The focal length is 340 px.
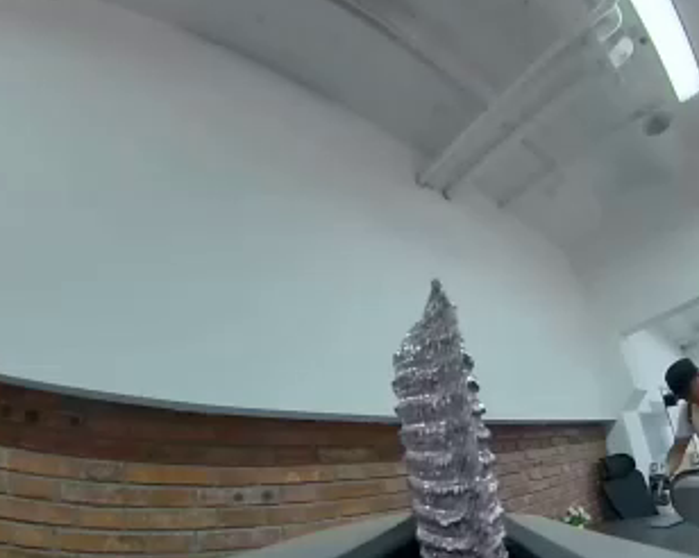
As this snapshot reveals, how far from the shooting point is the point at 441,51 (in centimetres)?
180.1

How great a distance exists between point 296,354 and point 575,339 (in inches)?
81.05

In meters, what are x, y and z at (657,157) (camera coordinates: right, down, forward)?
(2.272, -1.097, 2.006)

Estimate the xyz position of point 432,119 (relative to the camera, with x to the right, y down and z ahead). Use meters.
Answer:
(0.456, -0.988, 2.040)

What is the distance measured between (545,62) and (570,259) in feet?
6.486

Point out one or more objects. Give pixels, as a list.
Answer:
- scrubber (452, 522)

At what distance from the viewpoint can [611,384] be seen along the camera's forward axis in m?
2.066

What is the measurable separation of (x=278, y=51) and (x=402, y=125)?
80.8cm

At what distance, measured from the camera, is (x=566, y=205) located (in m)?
2.460

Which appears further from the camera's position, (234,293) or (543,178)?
(543,178)

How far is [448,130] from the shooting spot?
82.07 inches

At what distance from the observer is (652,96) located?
1662 millimetres

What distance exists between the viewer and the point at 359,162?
1.788 m

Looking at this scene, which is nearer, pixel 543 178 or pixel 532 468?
pixel 532 468

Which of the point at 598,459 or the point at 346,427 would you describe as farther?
the point at 598,459

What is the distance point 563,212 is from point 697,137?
1.265 m

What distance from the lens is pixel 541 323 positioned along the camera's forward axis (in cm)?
194.8

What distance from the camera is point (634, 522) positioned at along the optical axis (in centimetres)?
107.5
